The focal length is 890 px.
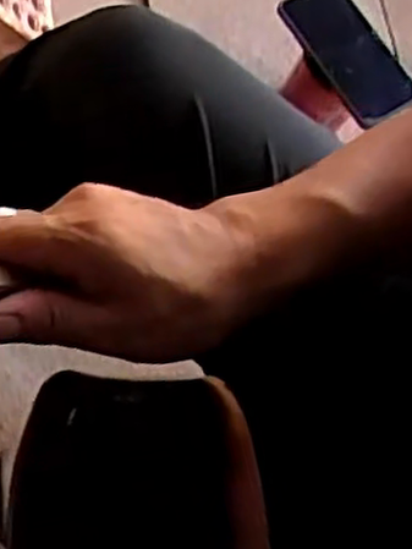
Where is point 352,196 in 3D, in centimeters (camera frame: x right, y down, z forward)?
(7.0, -3.8, 43.0)

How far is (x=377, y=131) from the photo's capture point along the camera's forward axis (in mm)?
466

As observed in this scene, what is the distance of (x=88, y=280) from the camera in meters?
0.37

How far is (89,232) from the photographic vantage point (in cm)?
36.5

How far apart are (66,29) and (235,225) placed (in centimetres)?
23.5

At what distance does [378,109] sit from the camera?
89.9 cm

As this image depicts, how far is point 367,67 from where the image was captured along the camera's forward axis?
90.3 cm

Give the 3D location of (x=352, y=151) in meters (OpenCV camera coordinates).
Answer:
(0.075, -0.064, 0.459)

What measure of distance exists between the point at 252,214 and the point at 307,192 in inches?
1.27

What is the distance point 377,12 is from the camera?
1085 mm

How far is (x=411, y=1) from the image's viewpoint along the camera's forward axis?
1098mm

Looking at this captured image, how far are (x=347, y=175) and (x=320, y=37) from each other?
50.3cm

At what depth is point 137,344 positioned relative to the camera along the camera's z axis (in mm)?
381

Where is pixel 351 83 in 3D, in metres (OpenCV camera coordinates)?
(0.148, -0.194, 0.900)

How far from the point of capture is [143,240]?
1.228ft
